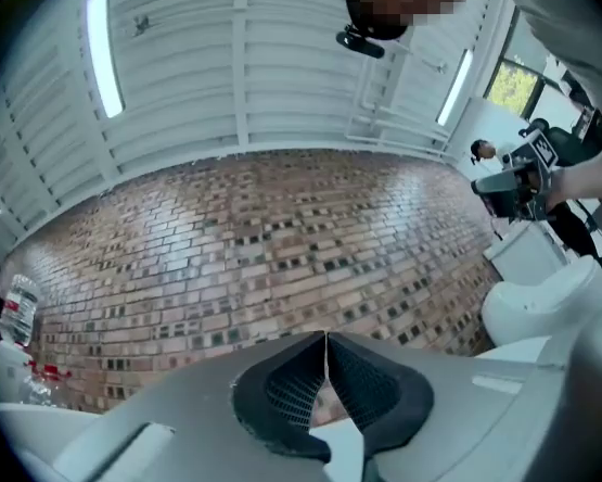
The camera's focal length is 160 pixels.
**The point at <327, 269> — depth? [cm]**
69.8

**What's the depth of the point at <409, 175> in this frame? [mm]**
1391

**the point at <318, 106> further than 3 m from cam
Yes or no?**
No.

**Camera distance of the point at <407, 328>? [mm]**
531

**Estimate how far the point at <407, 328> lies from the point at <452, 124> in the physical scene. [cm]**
308.1

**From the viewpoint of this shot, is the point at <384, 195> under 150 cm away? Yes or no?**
Yes.

